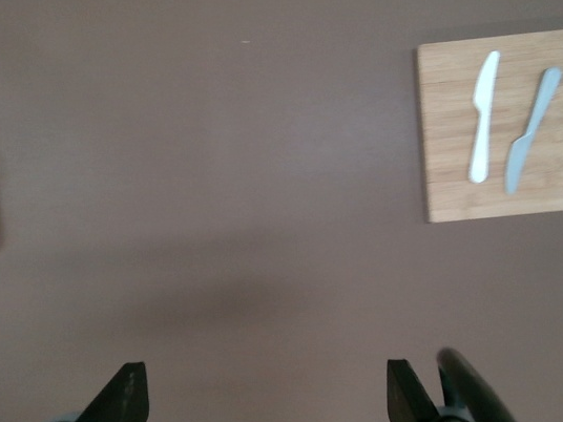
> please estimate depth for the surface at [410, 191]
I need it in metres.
0.557 metres.
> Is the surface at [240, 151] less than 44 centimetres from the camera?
No
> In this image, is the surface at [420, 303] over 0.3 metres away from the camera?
Yes
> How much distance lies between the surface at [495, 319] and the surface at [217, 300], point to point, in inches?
Around 15.6 inches.
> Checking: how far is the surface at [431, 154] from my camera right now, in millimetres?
It's about 539 millimetres away.
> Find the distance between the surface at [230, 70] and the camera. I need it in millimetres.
Close to 556 millimetres.
